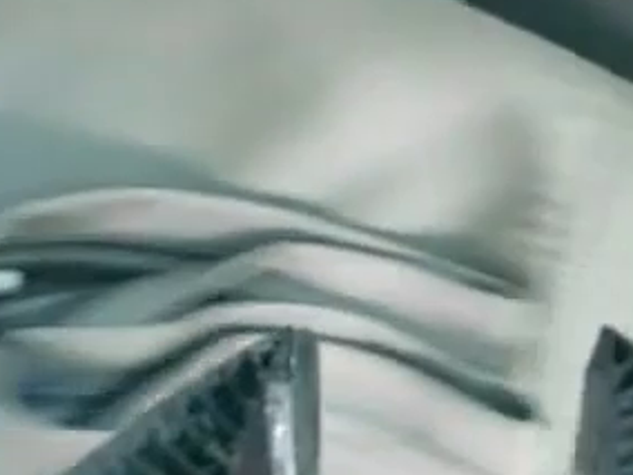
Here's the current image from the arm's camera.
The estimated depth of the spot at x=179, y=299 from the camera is 6in.
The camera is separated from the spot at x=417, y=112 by 7in.
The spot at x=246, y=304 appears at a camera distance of 6in.
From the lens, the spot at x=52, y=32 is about 8in away.
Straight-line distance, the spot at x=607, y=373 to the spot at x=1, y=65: 5in.
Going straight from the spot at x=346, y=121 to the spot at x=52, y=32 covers 2in.
